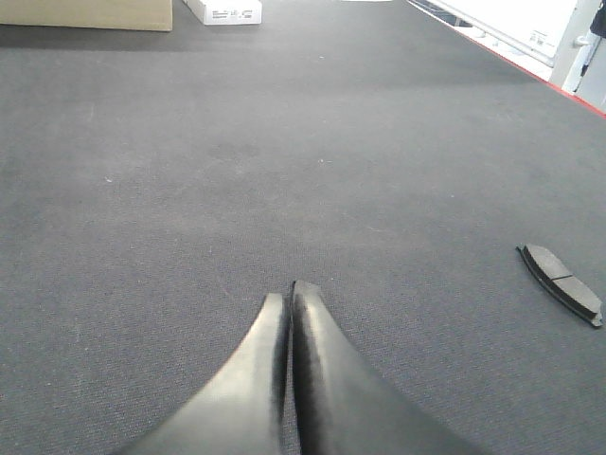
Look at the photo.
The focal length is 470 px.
distance from camera to the point at (352,84) (mm) = 890
distance camera to the point at (472,172) (mm) = 674
the point at (169,100) z distance from camera (mm) = 751
the point at (418,43) or the point at (372,117) in front = point at (372,117)
camera range to the point at (269,323) (mm) = 98
